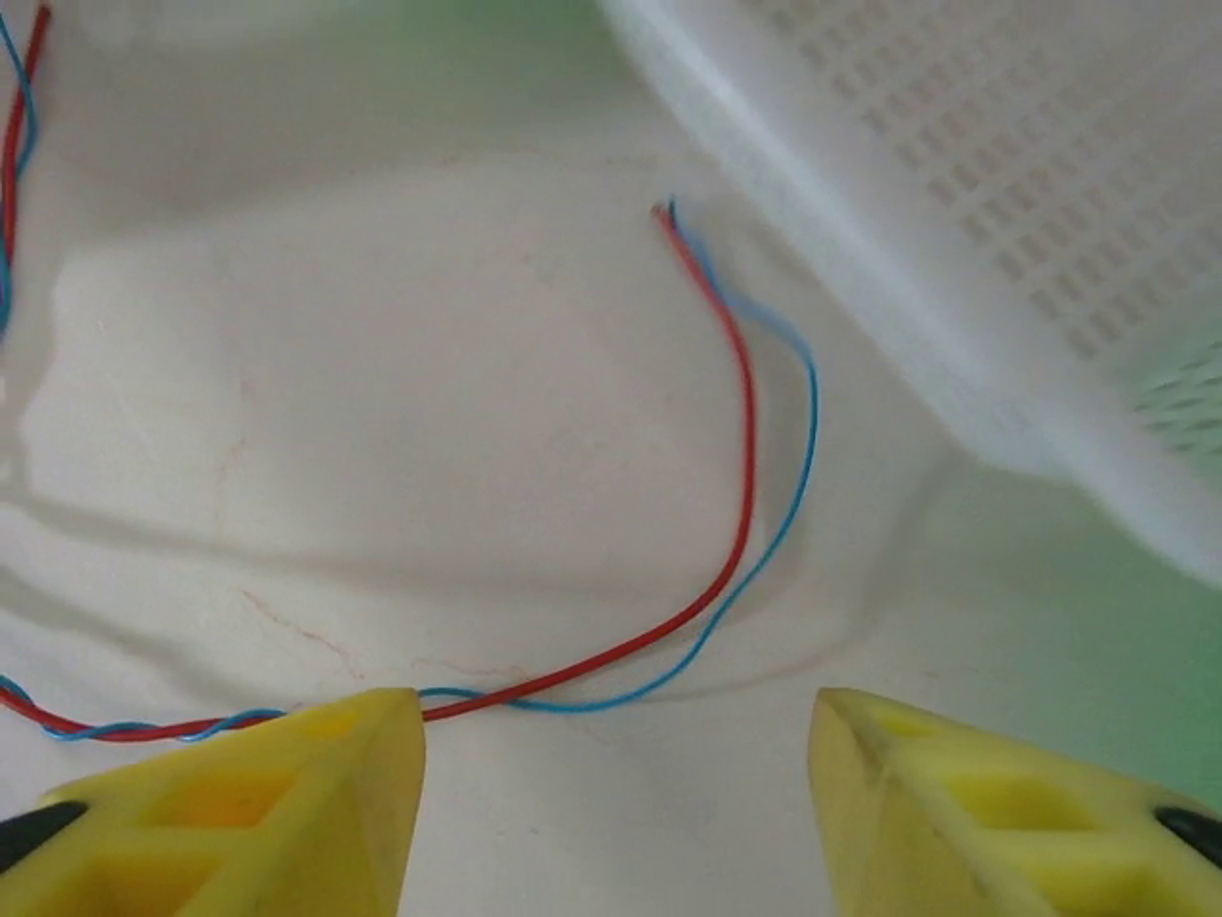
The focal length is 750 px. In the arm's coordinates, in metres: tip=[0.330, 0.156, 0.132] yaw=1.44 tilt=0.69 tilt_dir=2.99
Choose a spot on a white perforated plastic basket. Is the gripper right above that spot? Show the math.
White perforated plastic basket: at (990, 170)
Where the gripper would land: (607, 672)
Offset right in the image ≈ 0.121 m
Offset up in the image ≈ 0.154 m
Image right, in the arm's axes = (cos(yaw), sin(yaw)) = (cos(1.44), sin(1.44)) = (0.130, 0.991)
Image up, in the arm's axes = (-sin(yaw), cos(yaw)) = (-0.991, 0.130)
Move = offset right * image right + offset up * image up = 0.121 * (0.130, 0.991) + 0.154 * (-0.991, 0.130) = (-0.137, 0.140) m
Goal = tip + move = (0.330, 0.156) + (-0.137, 0.140) = (0.193, 0.296) m
Length of the move = sqrt((-0.137)^2 + 0.140^2) = 0.196 m
Lined up (within 0.02 m)? 0.196 >= 0.02, so no
